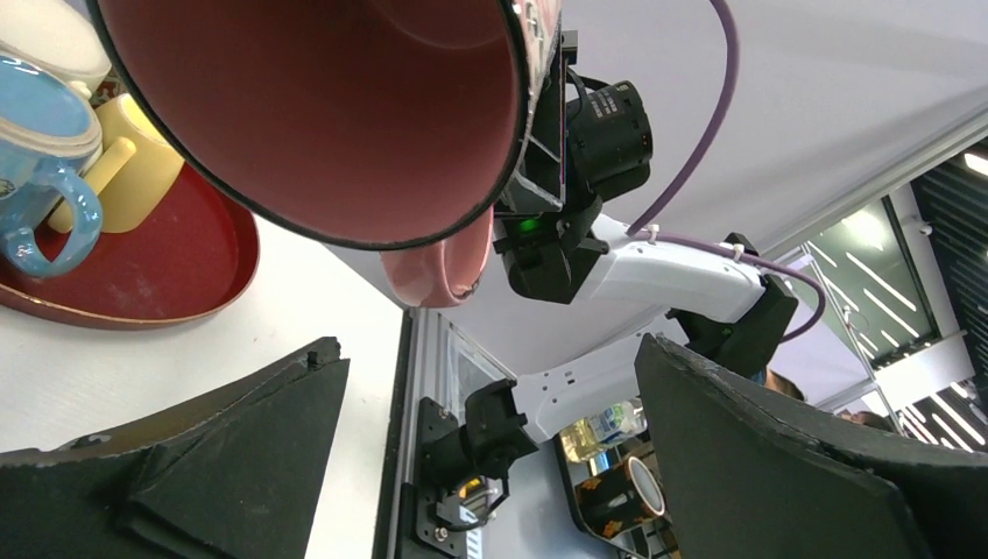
Which is closest to the gripper fingers — the blue mug near (40, 140) or the yellow mug near (121, 163)? blue mug
